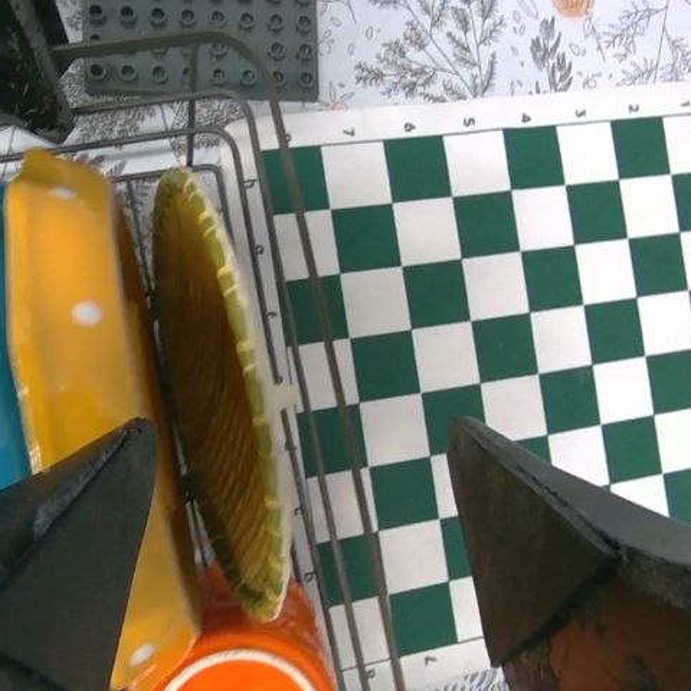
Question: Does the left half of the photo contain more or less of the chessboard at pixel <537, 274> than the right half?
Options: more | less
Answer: less

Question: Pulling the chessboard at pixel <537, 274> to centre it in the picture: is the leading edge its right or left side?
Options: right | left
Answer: left

